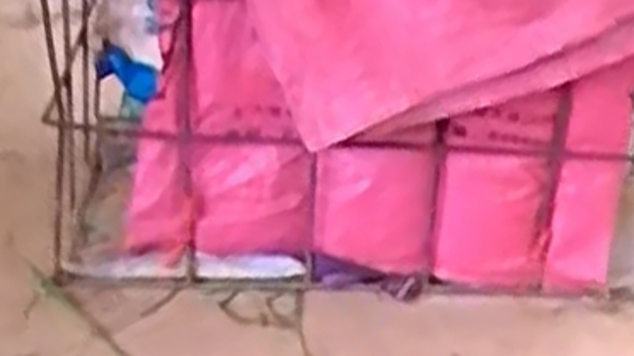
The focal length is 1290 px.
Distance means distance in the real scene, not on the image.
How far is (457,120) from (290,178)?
0.677 feet

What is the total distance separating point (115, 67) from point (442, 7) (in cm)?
76.9

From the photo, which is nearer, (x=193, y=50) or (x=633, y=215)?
(x=193, y=50)

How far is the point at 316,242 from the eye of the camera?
1596mm

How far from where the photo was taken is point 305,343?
1522 millimetres

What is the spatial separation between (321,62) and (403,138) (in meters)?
0.164

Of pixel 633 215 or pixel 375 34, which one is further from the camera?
pixel 633 215

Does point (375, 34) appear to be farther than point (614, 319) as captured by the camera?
No

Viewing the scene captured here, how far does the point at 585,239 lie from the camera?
157.0 centimetres

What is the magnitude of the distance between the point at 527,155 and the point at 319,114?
267mm

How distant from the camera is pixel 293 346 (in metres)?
1.535

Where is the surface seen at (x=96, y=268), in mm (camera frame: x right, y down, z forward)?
(-271, 111, 1607)

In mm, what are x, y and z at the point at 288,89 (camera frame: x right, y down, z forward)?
(-30, -96, 1392)

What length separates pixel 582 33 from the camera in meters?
1.362

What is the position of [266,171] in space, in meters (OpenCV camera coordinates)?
(-0.058, -0.008, 1.493)

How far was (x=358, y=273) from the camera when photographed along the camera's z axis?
1.600 m

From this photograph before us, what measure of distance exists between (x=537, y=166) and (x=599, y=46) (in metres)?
0.194

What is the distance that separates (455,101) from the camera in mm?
1441

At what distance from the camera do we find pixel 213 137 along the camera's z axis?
1505mm

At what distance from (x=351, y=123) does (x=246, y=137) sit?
13.0 centimetres

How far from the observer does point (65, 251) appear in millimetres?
1589
